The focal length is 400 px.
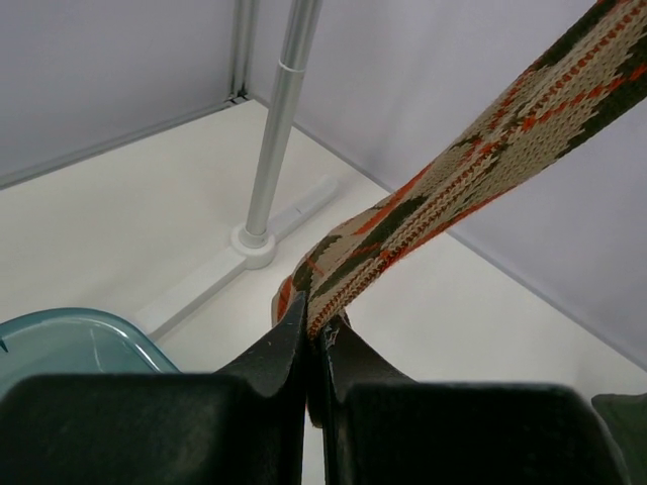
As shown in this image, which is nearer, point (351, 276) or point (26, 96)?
point (351, 276)

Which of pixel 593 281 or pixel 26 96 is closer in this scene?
pixel 26 96

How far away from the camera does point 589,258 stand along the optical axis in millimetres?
556

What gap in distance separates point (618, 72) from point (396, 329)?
428 millimetres

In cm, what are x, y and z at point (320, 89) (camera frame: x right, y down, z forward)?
(-0.4, -27.2, 68.7)

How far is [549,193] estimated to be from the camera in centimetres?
54.6

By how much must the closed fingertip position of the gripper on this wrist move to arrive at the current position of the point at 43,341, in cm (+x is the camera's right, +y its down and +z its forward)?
(-21.7, 5.5, 16.1)

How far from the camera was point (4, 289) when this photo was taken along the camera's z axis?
399 mm

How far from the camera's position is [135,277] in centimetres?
44.5

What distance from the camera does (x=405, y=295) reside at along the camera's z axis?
52.9cm

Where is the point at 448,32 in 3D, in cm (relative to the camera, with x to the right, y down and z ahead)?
(16.6, -28.3, 52.1)

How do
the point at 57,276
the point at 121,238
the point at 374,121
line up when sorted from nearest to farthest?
the point at 57,276 → the point at 121,238 → the point at 374,121

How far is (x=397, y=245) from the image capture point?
100 millimetres

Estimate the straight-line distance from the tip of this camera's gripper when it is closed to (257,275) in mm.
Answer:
349

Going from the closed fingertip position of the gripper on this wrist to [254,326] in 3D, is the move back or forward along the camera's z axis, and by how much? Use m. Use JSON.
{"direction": "forward", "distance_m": 0.293}

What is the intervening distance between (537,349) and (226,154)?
53.2 cm

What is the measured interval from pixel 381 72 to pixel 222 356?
46.9 cm

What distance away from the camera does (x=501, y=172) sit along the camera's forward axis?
0.304 ft

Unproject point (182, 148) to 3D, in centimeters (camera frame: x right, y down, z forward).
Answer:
(-21.8, -15.2, 61.1)

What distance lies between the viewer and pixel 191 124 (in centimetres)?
65.7

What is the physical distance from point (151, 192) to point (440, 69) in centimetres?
43.4

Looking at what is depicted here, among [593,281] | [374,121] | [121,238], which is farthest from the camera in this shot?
[374,121]

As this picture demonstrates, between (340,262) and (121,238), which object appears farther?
(121,238)

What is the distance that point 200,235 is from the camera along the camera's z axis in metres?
0.507

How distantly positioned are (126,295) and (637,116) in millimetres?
607

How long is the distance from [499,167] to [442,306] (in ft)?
1.527

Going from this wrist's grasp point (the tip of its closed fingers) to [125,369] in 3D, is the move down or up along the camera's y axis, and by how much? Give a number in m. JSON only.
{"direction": "down", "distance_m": 0.082}
